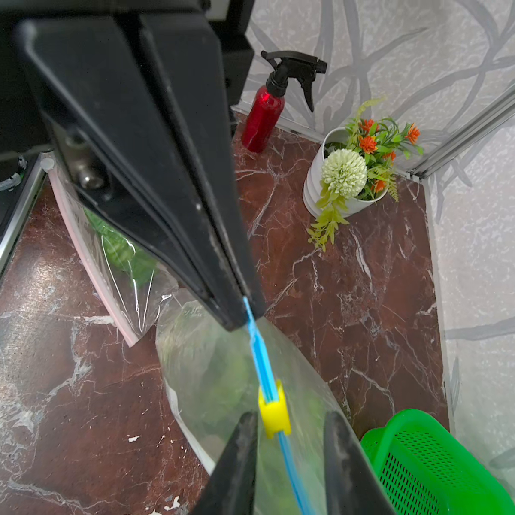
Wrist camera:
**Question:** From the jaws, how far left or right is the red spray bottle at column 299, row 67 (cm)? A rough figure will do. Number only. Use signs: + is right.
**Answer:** 1

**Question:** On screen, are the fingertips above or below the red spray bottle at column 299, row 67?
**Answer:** below

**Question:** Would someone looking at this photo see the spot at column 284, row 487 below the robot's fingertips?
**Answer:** yes

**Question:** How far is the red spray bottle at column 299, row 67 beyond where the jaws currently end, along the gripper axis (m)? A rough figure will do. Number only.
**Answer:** 0.41

